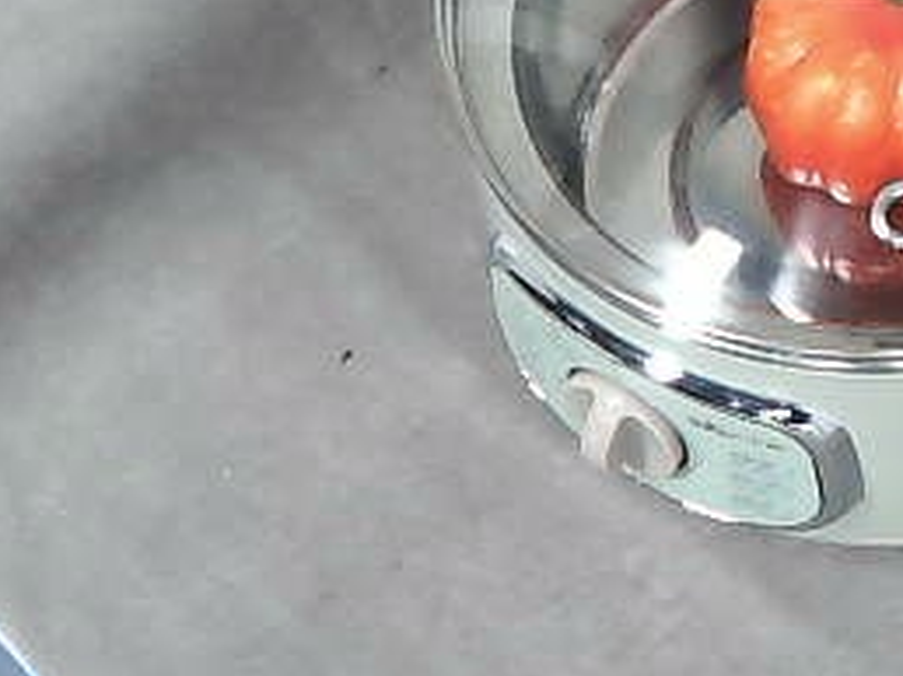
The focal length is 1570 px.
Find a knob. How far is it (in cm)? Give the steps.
Position in the image: (631, 436)
Edge pixels: (572, 398), (675, 471)
Span in the image = sqrt((675 - 572)^2 + (471 - 398)^2) = 126 px
True span ≈ 3.5 cm
Depth = focal length * true span / span in the image = 1570 * 3.5 / 126 = 43.6 cm
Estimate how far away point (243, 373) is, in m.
0.56
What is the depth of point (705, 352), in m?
0.39
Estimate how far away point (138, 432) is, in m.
0.56
